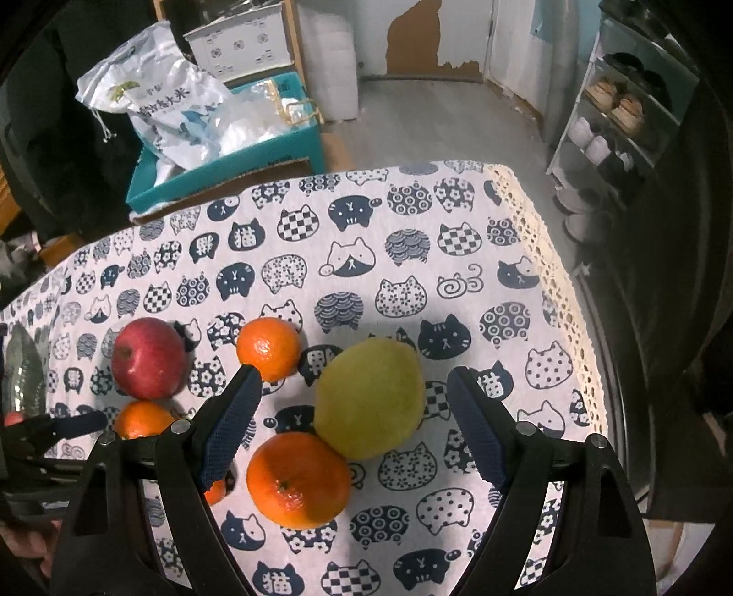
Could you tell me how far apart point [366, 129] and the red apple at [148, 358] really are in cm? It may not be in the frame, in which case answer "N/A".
105.1 cm.
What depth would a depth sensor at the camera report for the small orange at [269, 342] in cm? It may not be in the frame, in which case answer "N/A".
18.5 cm.
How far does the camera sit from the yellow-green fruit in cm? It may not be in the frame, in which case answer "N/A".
14.6 cm.
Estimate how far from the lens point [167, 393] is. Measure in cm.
19.0 cm.
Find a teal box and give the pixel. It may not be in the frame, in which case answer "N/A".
[231, 159]
